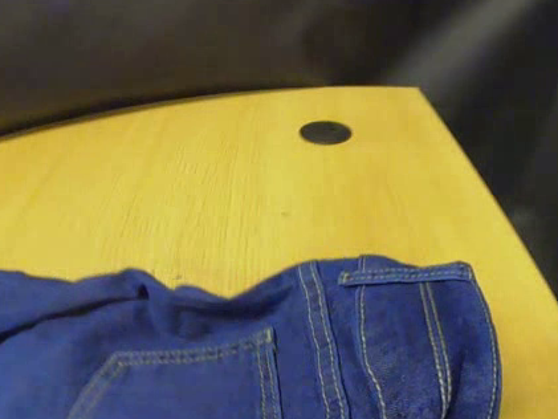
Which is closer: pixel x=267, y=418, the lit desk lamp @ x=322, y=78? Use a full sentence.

I can't see the lit desk lamp here.

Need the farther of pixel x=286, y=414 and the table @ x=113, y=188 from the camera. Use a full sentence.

Between the table @ x=113, y=188 and pixel x=286, y=414, the one that lies farther from the camera is the table @ x=113, y=188.

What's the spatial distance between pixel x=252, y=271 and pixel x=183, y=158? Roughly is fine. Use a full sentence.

Pixel x=183, y=158 lies at a distance from pixel x=252, y=271 of about 7 inches.

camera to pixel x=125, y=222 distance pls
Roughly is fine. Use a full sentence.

The camera is separated from pixel x=125, y=222 by 14 inches.

